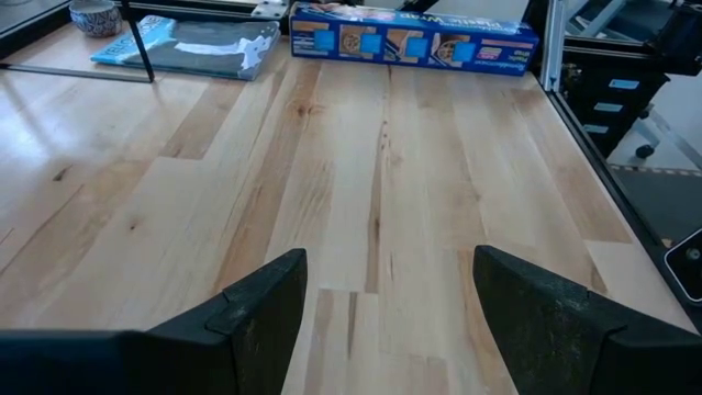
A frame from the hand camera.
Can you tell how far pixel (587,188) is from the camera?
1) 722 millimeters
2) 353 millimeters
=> 2)
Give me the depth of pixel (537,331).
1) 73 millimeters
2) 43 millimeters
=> 1)
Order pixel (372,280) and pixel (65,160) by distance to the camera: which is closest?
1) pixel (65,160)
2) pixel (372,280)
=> 2)
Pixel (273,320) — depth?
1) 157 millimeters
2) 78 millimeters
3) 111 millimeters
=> 2)
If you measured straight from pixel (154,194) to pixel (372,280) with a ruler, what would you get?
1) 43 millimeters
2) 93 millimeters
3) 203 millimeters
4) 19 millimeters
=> 3)
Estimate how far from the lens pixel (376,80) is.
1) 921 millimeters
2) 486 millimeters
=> 2)
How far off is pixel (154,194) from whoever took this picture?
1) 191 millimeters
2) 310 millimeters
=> 2)
